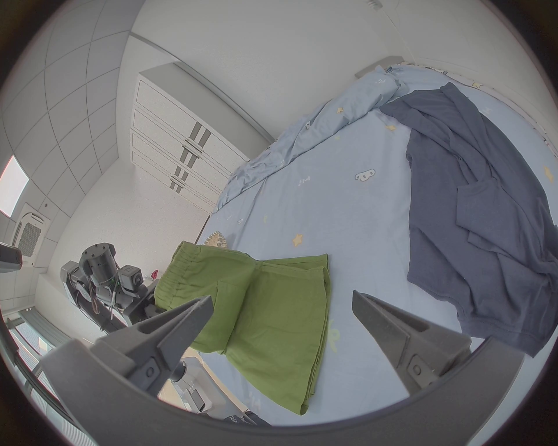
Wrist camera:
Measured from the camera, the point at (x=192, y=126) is 120.1 cm away.
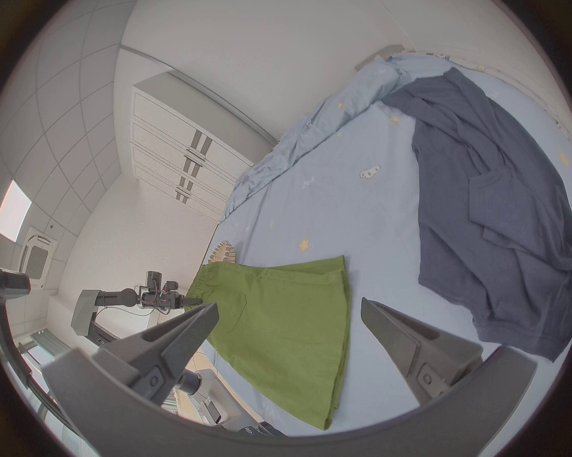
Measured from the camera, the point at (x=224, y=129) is 130.2 cm away.
